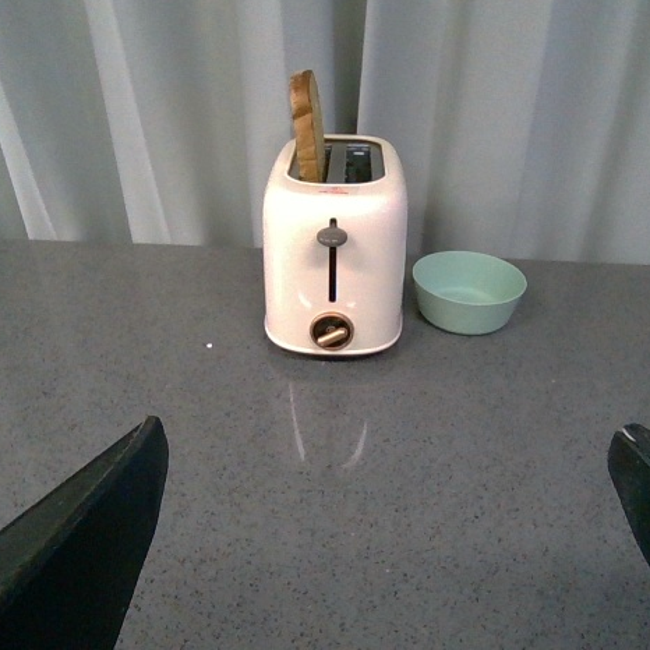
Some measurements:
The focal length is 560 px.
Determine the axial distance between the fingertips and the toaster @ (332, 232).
337 mm along the approach axis.

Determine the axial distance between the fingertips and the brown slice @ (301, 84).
447 mm along the approach axis.

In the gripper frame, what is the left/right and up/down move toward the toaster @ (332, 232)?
You'd move 10 mm to the left and 88 mm down.

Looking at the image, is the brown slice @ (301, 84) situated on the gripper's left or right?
left

